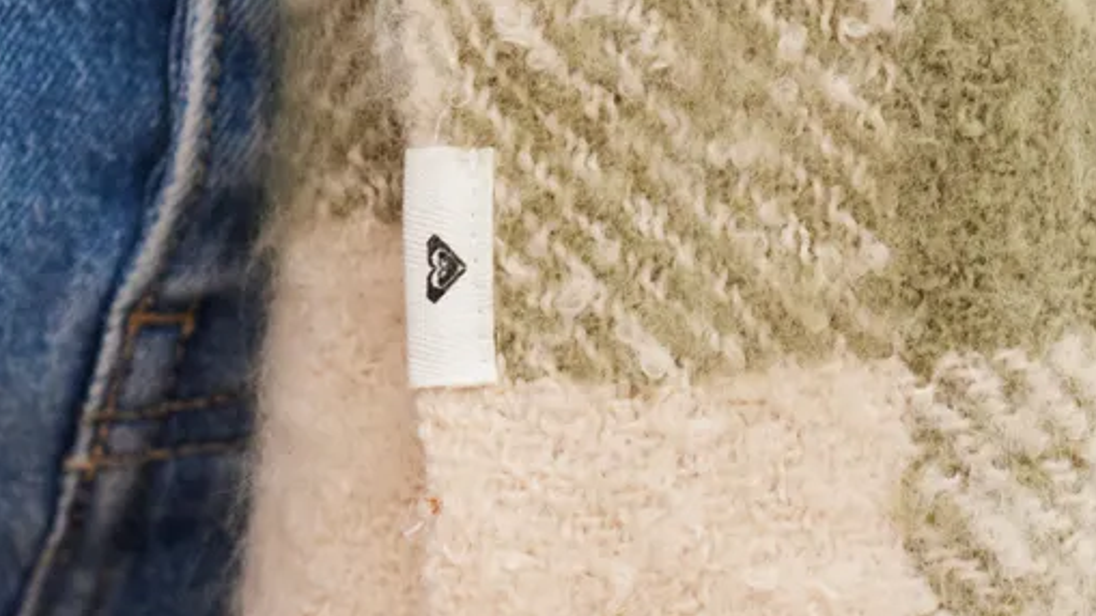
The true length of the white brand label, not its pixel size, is 33 mm.
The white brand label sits 676 mm from the camera.
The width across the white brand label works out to 12 mm.
